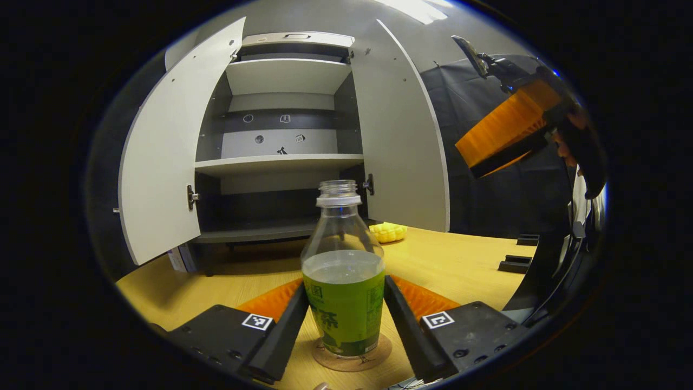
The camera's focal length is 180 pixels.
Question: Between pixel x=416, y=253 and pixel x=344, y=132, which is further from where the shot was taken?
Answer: pixel x=344, y=132

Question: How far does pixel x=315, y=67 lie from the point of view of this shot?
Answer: 48.9 cm

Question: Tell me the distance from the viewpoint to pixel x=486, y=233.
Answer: 76.7 cm

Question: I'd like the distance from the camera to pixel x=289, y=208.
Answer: 65.8 cm

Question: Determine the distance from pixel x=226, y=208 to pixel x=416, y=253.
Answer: 71.6 cm

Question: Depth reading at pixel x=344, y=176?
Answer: 65.8 cm

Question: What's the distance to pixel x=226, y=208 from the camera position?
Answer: 56.8 cm

